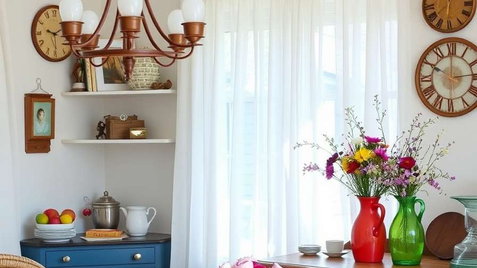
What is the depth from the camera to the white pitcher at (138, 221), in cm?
517.2
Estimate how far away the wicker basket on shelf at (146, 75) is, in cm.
506.2
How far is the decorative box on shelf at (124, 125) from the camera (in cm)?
526.6
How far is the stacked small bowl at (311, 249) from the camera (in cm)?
395.5
